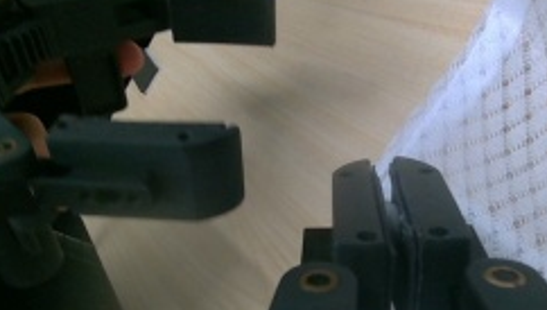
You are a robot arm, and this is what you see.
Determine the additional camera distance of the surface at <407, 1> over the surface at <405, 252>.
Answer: 114mm.
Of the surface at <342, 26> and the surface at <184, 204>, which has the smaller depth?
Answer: The surface at <184, 204>.
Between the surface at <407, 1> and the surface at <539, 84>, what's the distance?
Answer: 74mm.
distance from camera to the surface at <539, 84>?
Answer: 135mm.
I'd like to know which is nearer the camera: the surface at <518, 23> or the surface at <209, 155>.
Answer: The surface at <209, 155>.
